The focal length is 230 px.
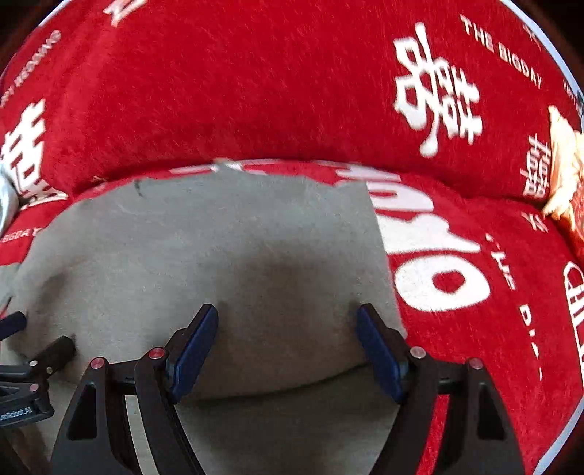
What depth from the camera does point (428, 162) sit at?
0.861 ft

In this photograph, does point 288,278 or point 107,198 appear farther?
point 107,198

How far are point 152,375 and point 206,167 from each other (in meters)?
0.29

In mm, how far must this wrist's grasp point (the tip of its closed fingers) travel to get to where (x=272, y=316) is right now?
10

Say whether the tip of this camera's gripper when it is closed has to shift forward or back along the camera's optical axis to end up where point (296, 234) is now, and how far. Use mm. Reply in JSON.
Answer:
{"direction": "forward", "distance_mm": 41}

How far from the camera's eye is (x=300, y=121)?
236 mm

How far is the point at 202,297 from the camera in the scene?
0.14 m

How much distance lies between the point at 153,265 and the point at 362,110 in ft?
0.90

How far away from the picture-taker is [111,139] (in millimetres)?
223

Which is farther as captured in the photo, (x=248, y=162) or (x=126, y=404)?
(x=248, y=162)

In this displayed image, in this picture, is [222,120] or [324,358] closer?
[324,358]

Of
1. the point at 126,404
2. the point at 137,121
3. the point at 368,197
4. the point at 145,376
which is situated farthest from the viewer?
the point at 137,121

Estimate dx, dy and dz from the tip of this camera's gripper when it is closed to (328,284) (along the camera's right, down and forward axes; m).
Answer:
(0.025, -0.015, 0.009)

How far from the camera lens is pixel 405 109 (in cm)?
21.3

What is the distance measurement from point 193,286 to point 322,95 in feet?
0.78

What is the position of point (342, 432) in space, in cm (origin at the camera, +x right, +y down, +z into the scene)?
(2.9, 9.3, 8.3)

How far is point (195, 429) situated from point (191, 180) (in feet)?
0.85

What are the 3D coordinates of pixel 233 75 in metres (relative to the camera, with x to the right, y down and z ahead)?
(-0.060, -0.197, 0.194)

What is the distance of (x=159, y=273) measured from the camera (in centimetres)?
15.2

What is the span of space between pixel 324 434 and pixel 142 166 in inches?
15.06

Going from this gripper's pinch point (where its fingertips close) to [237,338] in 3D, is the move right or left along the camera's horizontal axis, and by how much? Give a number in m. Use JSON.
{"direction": "left", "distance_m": 0.029}

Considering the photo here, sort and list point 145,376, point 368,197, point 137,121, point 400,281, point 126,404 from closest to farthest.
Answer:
point 145,376 < point 126,404 < point 400,281 < point 368,197 < point 137,121

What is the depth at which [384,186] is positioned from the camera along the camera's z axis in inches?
10.63

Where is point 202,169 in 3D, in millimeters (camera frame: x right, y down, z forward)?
(-118, -112, 286)

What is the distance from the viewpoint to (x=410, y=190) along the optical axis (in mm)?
269

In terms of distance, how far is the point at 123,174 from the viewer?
286 millimetres

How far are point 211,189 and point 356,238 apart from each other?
0.534 ft
